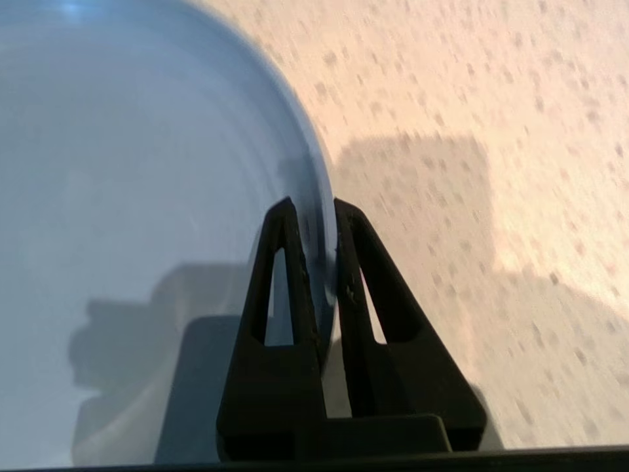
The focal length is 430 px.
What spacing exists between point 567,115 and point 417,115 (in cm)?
4.9

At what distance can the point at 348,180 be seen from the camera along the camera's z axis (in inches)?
5.49

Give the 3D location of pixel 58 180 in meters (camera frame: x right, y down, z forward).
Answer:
(-0.089, -0.019, 0.140)

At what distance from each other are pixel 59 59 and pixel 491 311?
0.574ft

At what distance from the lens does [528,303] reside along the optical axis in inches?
5.10

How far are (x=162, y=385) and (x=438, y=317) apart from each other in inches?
3.32

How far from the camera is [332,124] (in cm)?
14.6

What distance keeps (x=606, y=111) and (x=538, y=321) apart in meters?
0.075

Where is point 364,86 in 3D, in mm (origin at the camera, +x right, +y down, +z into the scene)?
(17, -52, 151)

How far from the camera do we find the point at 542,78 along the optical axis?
15.1 centimetres

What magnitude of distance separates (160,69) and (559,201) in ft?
0.474

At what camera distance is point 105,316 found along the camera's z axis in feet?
0.418

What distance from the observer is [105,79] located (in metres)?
0.152

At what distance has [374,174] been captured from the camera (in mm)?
140

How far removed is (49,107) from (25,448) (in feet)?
0.378

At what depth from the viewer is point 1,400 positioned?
0.119 metres

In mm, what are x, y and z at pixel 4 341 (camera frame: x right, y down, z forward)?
(-97, 33, 123)

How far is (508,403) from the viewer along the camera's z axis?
122mm
